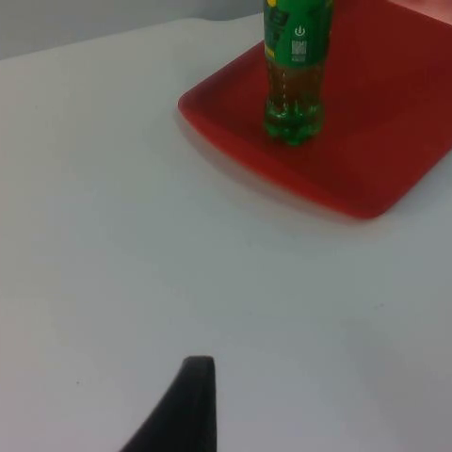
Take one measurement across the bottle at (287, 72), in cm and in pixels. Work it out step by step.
Actual span ≈ 4.9 cm
Endpoints: (268, 72), (323, 72)
Apparent span = 323 - 268 = 55 px
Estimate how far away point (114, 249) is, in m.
0.510
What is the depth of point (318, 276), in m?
0.479
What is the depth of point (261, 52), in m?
0.668
